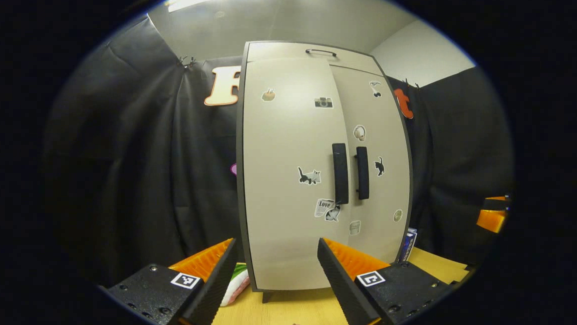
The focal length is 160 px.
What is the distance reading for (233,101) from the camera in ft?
2.282

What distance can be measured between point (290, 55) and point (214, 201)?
0.744 metres

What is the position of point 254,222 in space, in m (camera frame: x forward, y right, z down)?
(0.302, -0.069, 0.139)

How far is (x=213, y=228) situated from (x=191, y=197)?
0.661ft

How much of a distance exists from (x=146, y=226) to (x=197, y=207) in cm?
29.0

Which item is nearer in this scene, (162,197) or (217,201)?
(162,197)

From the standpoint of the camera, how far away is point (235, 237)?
2.212 feet

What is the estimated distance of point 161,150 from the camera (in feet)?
1.728

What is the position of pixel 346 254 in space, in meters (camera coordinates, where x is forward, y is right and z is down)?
(0.101, 0.048, 0.081)

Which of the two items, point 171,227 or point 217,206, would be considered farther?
point 217,206

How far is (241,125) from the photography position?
335 millimetres

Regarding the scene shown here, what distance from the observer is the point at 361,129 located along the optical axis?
37.4cm

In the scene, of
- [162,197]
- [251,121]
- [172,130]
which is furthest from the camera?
[172,130]

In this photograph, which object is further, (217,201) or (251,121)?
(217,201)

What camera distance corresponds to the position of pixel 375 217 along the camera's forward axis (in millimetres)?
359

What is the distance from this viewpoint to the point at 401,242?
35.4cm

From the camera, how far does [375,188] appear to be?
1.192 feet

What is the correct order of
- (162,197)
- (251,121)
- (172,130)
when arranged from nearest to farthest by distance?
(251,121) < (162,197) < (172,130)

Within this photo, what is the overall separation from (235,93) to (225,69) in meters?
0.215

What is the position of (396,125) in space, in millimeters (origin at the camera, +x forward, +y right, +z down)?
(385, 323, -128)

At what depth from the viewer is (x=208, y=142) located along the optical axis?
0.676 meters

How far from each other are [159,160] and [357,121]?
73.6cm

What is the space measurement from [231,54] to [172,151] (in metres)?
0.761
